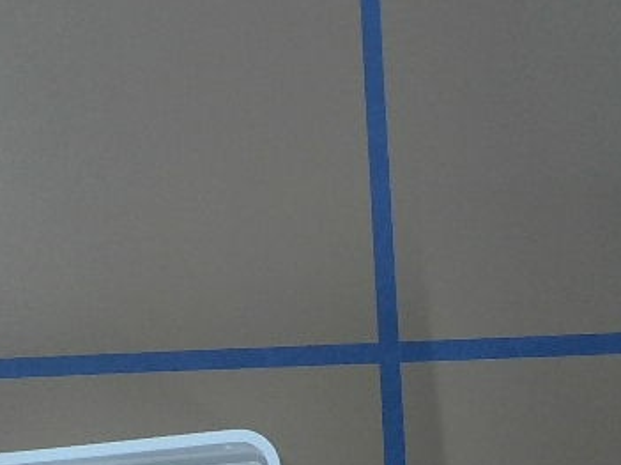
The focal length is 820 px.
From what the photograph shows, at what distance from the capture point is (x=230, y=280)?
1.347ft

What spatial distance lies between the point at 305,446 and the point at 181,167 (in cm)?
15.5

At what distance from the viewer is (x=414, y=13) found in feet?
1.435

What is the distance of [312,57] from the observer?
0.435 meters

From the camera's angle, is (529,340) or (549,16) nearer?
(529,340)

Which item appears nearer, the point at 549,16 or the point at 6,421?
the point at 6,421

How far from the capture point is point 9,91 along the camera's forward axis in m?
0.437

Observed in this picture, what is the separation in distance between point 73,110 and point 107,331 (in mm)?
119

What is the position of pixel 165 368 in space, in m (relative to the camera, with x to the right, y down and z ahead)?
(-0.072, 0.068, 0.402)

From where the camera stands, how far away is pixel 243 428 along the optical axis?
1.295 feet

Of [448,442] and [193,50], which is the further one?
[193,50]

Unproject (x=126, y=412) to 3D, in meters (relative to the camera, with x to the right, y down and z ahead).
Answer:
(-0.091, 0.089, 0.398)

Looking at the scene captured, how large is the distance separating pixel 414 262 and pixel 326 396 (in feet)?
0.260

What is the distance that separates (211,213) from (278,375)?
0.293ft

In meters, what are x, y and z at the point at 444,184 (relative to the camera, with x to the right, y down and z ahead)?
(0.067, -0.024, 0.417)

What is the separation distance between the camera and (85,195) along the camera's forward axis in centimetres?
42.3

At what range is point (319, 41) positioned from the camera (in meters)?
0.436

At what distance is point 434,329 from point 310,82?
14.2cm

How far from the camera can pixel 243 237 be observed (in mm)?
415

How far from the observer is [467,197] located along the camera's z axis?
0.415m

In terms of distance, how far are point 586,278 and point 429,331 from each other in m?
0.080
